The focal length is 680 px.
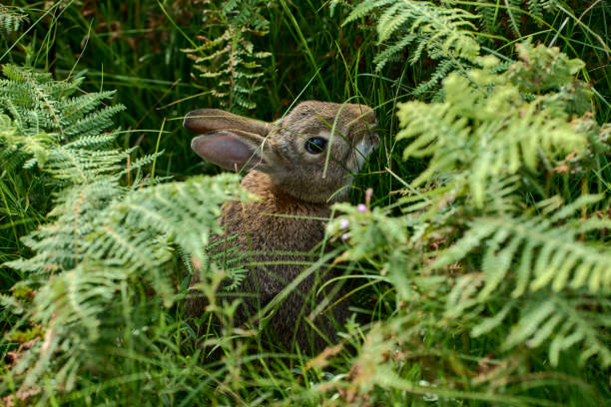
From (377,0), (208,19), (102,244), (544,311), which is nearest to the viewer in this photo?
(544,311)

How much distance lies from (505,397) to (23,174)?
3550 millimetres

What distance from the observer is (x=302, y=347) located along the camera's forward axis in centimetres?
429

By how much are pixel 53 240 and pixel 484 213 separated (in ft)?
6.25

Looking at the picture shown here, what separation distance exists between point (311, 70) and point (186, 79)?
1.21 m

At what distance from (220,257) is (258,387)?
0.81 m

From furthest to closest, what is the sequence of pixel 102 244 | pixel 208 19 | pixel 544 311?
pixel 208 19 → pixel 102 244 → pixel 544 311

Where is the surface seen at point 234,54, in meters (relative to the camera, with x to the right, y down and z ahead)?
(-0.53, -1.11, 5.04)

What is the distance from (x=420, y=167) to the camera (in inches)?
183

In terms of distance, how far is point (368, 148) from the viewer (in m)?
5.01

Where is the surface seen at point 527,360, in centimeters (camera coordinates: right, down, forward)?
(89, 63, 271)

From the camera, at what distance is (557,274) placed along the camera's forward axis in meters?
2.53

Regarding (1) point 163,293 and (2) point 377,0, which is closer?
(1) point 163,293

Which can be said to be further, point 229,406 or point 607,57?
point 607,57

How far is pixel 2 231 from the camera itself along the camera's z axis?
171 inches

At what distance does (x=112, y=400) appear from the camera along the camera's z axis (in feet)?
10.1

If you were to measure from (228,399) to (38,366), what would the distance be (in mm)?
953

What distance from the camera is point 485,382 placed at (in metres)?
2.65

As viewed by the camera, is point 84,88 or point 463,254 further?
point 84,88

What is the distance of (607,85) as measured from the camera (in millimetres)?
4520

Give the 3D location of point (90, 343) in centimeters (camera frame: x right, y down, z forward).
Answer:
(-90, 59, 285)

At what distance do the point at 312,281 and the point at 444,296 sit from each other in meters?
1.89

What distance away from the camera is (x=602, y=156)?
3.86 metres
